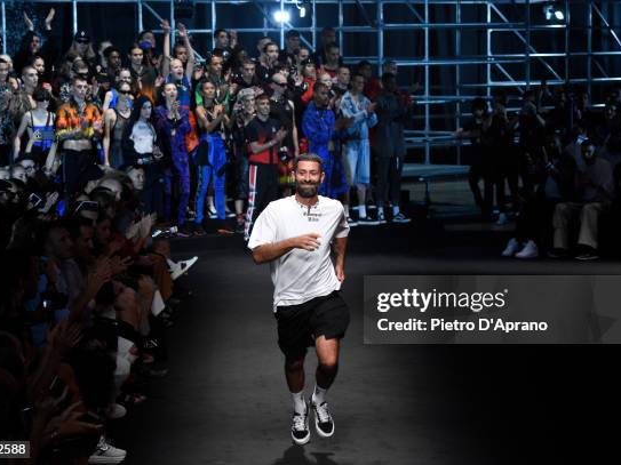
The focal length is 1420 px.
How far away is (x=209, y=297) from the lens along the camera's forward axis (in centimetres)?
1399

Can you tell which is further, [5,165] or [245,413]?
[5,165]

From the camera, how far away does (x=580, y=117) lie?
20.7 m

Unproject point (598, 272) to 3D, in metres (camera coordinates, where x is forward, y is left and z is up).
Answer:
(15.65, -3.17, -0.44)

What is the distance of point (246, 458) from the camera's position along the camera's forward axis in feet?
25.7

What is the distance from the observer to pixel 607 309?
13.3 metres

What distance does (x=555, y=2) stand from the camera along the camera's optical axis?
72.7 feet

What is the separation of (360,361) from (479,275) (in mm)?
4625

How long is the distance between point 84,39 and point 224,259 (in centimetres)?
365

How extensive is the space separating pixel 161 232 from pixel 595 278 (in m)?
4.93

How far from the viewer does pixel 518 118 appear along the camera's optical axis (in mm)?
20412

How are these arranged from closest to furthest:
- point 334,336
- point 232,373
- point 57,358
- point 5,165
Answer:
1. point 57,358
2. point 334,336
3. point 232,373
4. point 5,165

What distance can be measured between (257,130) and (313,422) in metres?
8.89

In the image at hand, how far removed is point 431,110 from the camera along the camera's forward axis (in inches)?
978

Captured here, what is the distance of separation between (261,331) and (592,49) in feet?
46.1

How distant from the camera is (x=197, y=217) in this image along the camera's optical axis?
689 inches

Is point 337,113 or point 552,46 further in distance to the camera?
point 552,46

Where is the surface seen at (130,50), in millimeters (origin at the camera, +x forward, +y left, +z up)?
(17798, 2250, 2279)

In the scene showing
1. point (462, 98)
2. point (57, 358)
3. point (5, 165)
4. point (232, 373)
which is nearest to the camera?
point (57, 358)

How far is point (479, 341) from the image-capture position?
461 inches

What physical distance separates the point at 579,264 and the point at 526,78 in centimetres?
556

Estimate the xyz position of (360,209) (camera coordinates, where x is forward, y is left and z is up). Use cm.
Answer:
(1886, -67, 30)

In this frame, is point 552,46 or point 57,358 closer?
point 57,358
